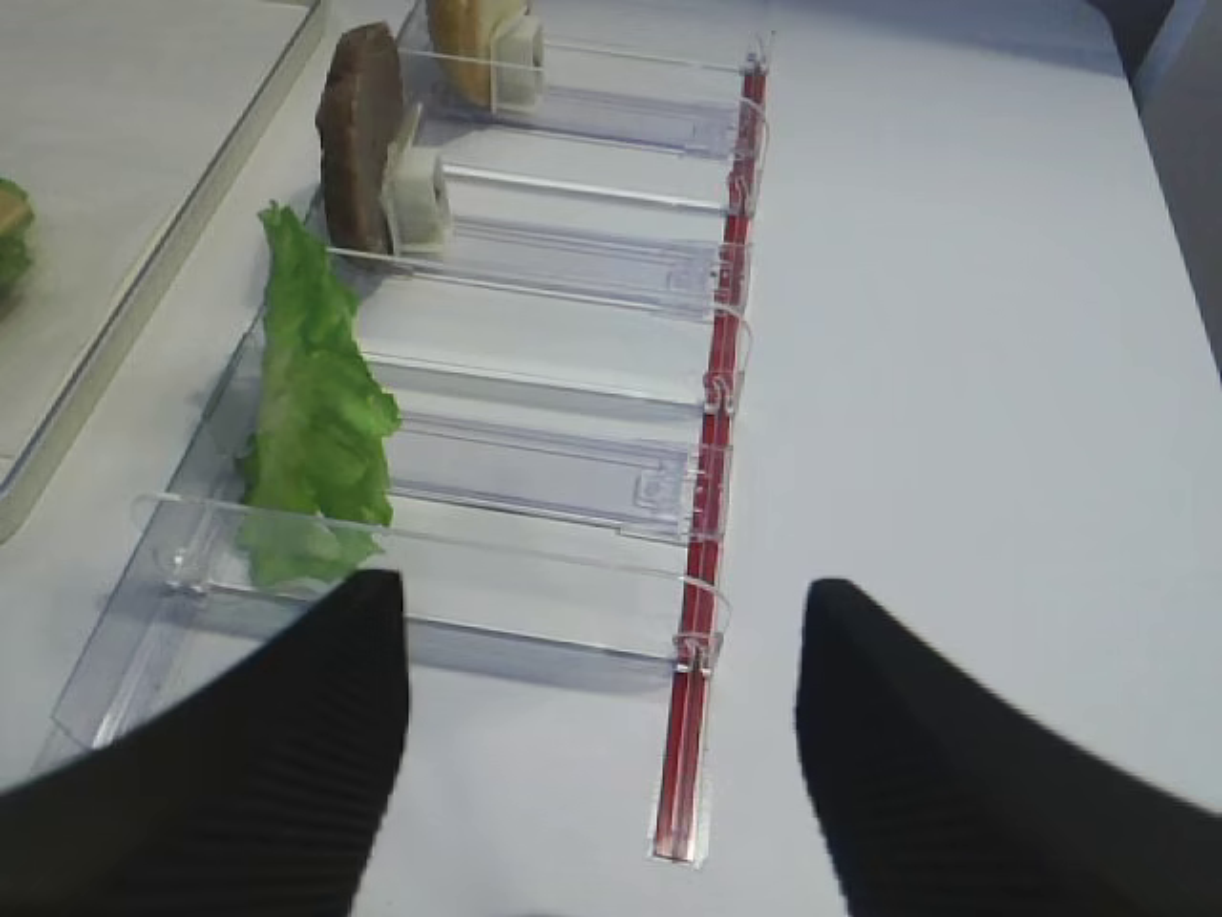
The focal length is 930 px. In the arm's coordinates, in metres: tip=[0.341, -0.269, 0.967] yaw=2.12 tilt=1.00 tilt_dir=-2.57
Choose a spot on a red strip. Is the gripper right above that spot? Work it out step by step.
Red strip: at (699, 631)
Spot straight below the gripper: (628, 874)
Error right in the image ≈ 0.025 m
Error up in the image ≈ 0.073 m
Image right, in the arm's axes = (cos(yaw), sin(yaw)) = (cos(2.12), sin(2.12)) = (-0.522, 0.853)
Image up, in the arm's axes = (-sin(yaw), cos(yaw)) = (-0.853, -0.522)
Move = error right × image right + error up × image up = 0.025 × (-0.522, 0.853) + 0.073 × (-0.853, -0.522) = (-0.075, -0.017) m
Target = tip + move = (0.341, -0.269) + (-0.075, -0.017) = (0.266, -0.286) m
Distance to move = √((-0.075)² + (-0.017)²) = 0.077 m
Lined up (within 0.02 m)? 0.077 ≥ 0.02, so no
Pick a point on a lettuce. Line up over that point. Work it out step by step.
Lettuce: at (316, 409)
Spot straight below the gripper: (628, 874)
Error right in the image ≈ -0.087 m
Error up in the image ≈ 0.108 m
Image right, in the arm's axes = (cos(yaw), sin(yaw)) = (cos(2.12), sin(2.12)) = (-0.522, 0.853)
Image up, in the arm's axes = (-sin(yaw), cos(yaw)) = (-0.853, -0.522)
Move = error right × image right + error up × image up = -0.087 × (-0.522, 0.853) + 0.108 × (-0.853, -0.522) = (-0.047, -0.131) m
Target = tip + move = (0.341, -0.269) + (-0.047, -0.131) = (0.294, -0.400) m
Distance to move = √((-0.047)² + (-0.131)²) = 0.139 m
Lined up before the move (within 0.02 m)? 0.139 ≥ 0.02, so no
